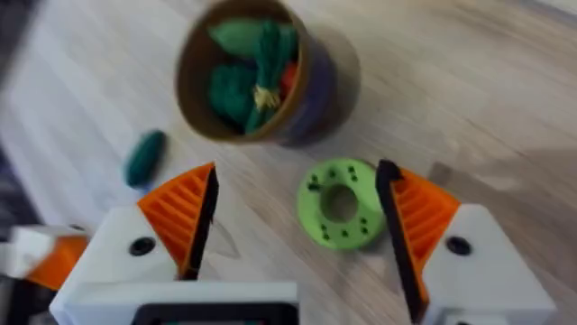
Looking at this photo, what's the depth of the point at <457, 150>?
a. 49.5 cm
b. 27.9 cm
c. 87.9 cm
b
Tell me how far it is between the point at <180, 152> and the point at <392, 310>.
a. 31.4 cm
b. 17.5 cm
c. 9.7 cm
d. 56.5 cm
a
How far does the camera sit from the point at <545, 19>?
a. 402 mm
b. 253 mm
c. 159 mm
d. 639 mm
b
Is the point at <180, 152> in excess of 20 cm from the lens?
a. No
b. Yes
b
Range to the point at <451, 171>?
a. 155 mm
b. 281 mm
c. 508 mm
b
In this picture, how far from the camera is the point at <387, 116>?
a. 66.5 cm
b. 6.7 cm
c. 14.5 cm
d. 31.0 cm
d
